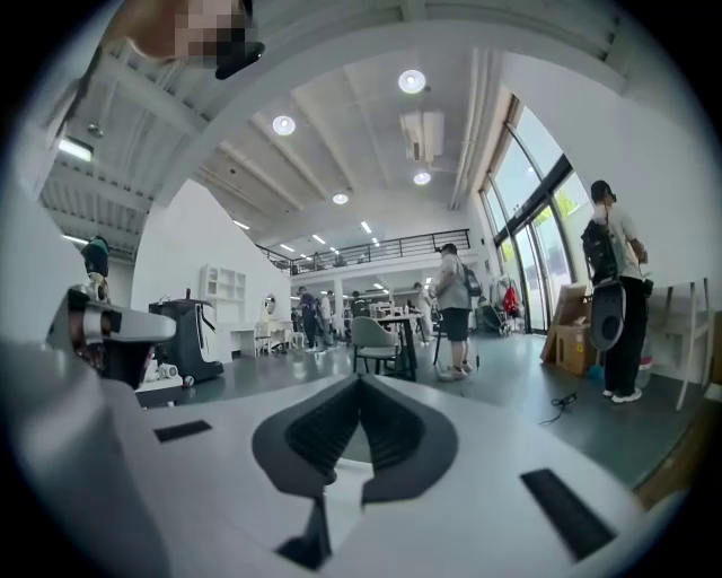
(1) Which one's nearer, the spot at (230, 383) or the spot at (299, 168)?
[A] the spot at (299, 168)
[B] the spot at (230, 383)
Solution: B
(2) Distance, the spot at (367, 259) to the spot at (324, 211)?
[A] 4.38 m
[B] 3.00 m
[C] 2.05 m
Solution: B
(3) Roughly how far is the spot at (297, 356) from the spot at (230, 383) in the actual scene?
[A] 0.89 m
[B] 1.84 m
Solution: B
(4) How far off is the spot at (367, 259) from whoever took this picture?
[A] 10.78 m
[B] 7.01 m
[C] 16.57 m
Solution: B
